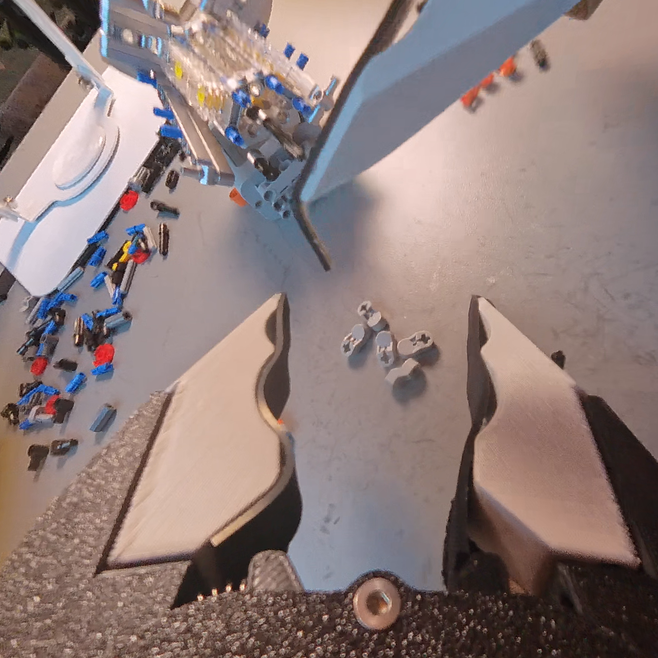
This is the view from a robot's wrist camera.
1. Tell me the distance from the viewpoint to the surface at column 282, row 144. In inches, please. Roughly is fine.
The surface at column 282, row 144 sits about 8 inches away.
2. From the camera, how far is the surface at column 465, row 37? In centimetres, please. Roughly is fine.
7 centimetres.
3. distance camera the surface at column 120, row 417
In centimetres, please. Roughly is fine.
Its depth is about 26 centimetres.
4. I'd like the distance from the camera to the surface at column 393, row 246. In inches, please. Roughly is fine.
Approximately 8 inches.
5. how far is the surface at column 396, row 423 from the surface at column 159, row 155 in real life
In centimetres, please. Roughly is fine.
The distance is about 29 centimetres.
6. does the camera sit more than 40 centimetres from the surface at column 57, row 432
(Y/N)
N
